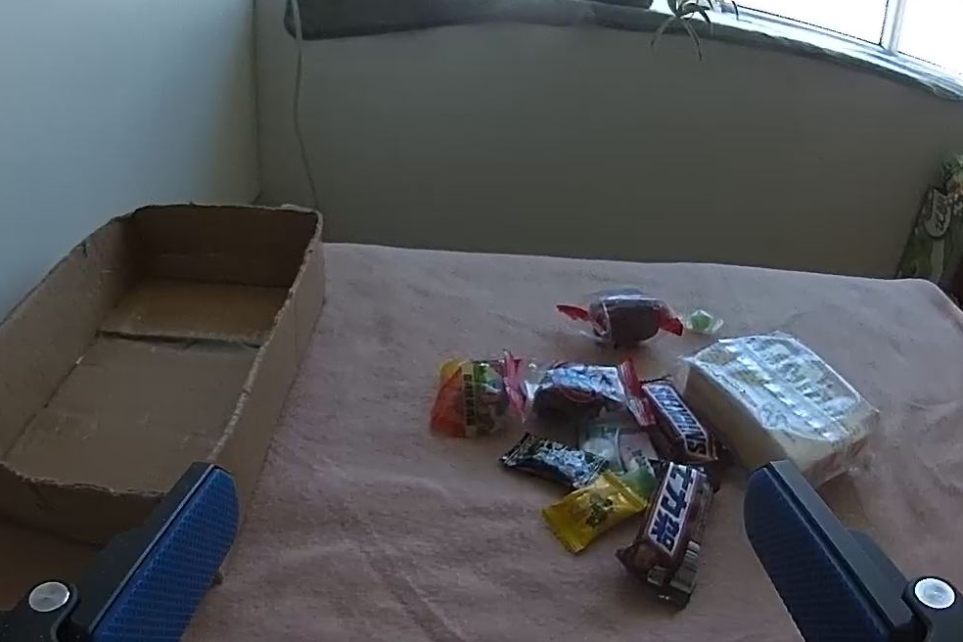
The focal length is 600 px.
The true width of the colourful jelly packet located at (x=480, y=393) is 51 millimetres.
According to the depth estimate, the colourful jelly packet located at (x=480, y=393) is 326 millimetres from the camera.
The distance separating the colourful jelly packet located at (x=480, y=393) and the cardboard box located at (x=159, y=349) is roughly 210 millimetres.
